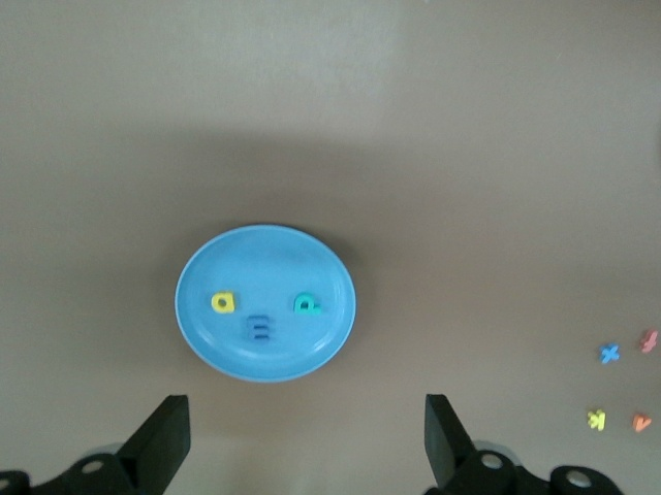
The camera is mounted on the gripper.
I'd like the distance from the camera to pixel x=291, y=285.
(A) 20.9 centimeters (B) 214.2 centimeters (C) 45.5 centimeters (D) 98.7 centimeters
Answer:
(C)
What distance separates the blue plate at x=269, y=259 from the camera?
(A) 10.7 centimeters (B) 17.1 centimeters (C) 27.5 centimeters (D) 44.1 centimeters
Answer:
(D)
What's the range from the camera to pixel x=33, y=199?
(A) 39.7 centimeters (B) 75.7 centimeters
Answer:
(A)
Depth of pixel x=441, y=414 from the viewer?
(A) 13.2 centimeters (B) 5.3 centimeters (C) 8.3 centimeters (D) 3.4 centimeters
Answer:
(A)
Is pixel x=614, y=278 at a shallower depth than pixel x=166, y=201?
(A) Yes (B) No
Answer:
(B)
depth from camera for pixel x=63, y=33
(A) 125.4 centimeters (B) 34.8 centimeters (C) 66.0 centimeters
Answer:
(B)
